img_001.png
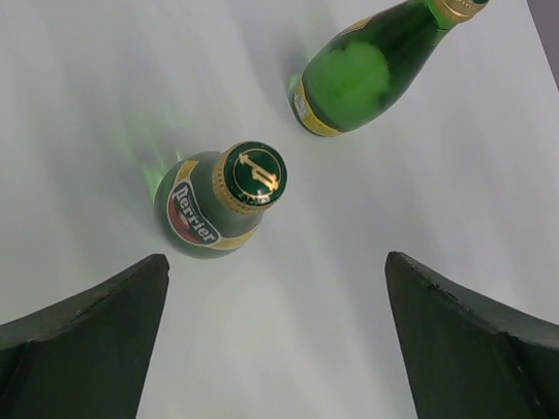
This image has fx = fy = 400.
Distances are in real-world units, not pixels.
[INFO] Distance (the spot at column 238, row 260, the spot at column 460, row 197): 236 millimeters
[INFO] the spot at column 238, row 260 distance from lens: 329 millimeters
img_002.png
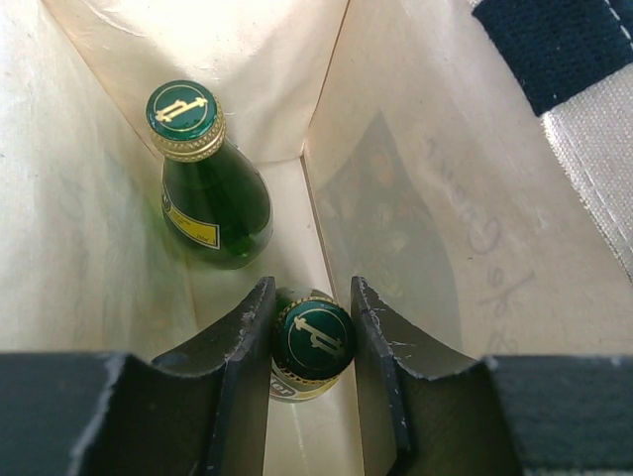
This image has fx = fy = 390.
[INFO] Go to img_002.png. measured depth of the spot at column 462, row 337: 178 millimeters
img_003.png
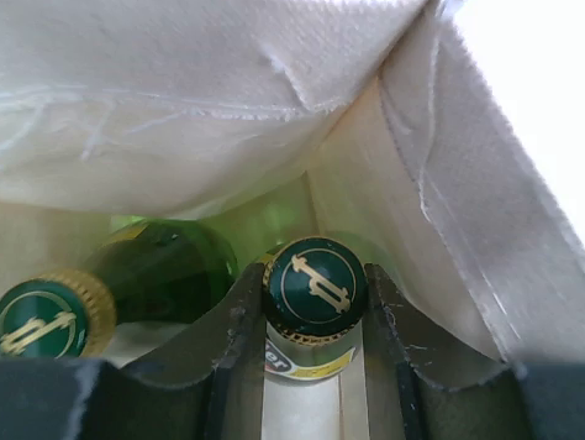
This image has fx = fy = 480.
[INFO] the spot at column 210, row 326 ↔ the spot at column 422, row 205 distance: 48 millimeters
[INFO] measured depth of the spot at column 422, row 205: 86 millimeters
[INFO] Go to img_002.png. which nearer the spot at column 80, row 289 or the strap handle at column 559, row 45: The strap handle at column 559, row 45
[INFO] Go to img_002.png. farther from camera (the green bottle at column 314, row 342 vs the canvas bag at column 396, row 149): The canvas bag
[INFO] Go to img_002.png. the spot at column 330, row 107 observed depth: 243 millimeters
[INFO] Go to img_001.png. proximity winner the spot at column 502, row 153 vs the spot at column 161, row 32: The spot at column 161, row 32
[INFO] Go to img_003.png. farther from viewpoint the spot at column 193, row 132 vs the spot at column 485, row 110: The spot at column 193, row 132
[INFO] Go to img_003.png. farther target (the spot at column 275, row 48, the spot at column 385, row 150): The spot at column 385, row 150
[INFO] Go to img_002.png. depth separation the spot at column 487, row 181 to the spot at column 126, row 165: 57 millimeters
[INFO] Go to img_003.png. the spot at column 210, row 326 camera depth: 98 millimeters
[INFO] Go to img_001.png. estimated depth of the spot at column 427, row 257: 387 millimeters
